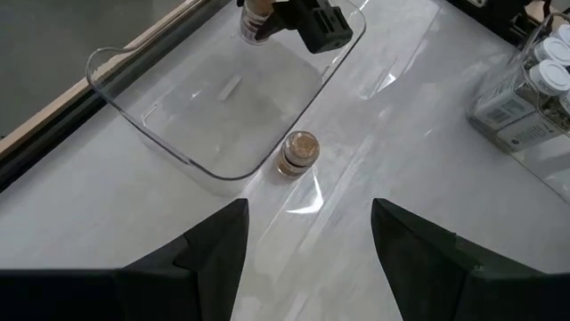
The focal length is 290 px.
With the camera at the origin and axes x right, y down, z forward, what are the coordinates of the lid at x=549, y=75 in centimetres?

(31.9, -10.7, 34.8)

Find the displacement vector from the gripper fingertips to the spice jar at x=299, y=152, in centimetres, with components along the camera axes, x right, y down, z forward.

(0.3, -3.1, 19.4)

